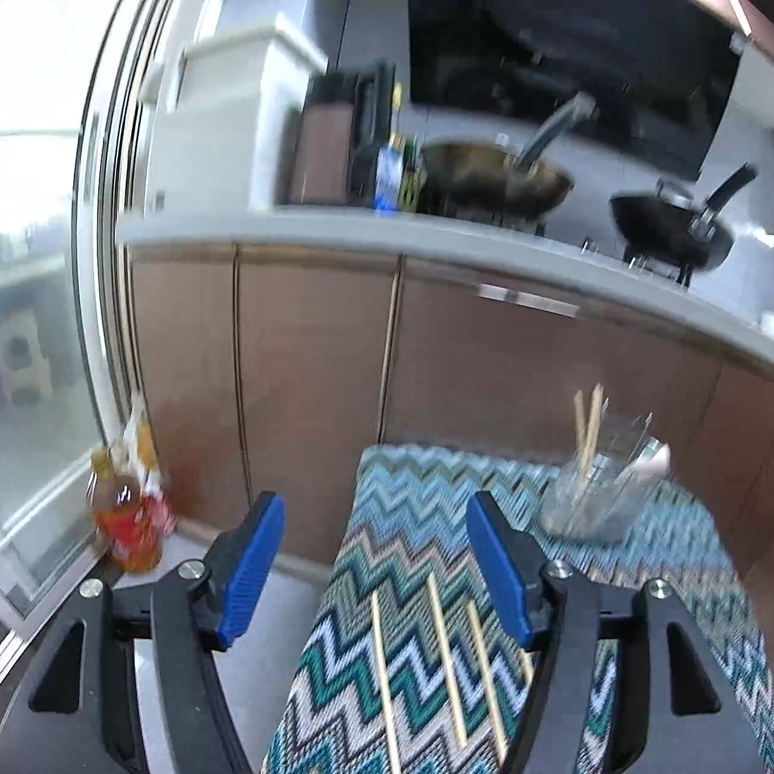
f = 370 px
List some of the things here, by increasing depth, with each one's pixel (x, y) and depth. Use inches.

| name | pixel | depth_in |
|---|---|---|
| clear utensil holder | [601, 502] | 14.6 |
| wooden chopstick | [593, 424] | 15.5 |
| black brown kitchen appliance | [346, 119] | 16.9 |
| frying pan | [492, 177] | 21.3 |
| plastic oil bottle | [115, 499] | 25.0 |

